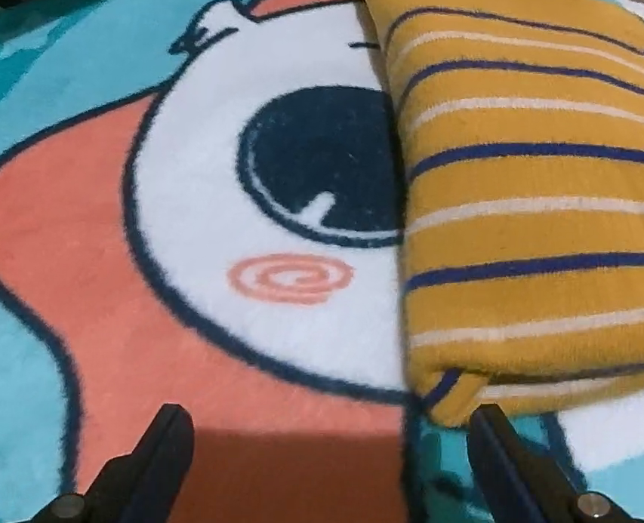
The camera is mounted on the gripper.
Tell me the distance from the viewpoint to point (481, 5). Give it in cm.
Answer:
Roughly 19.1 cm
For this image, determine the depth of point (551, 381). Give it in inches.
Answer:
Roughly 5.8 in
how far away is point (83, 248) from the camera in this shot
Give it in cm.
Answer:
Roughly 18.1 cm
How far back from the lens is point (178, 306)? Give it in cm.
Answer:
Roughly 17.1 cm
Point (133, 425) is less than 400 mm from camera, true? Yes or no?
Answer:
Yes
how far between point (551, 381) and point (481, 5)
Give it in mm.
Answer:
Roughly 173 mm
